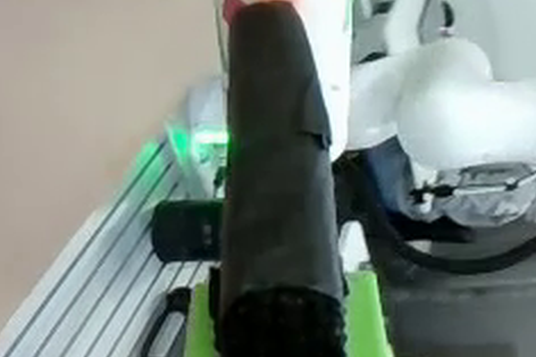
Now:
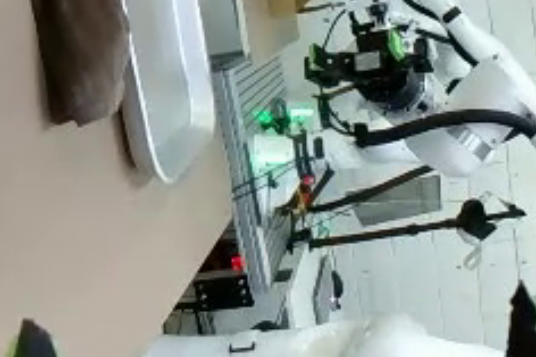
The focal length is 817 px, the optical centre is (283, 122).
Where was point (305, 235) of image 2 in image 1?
out of view
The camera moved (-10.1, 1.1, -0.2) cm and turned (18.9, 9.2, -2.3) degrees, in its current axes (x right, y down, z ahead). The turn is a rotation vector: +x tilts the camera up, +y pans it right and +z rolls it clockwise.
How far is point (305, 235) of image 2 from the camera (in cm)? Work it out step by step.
Match in image 1: out of view, so can't triangulate
Estimated depth ~ 278.8 cm
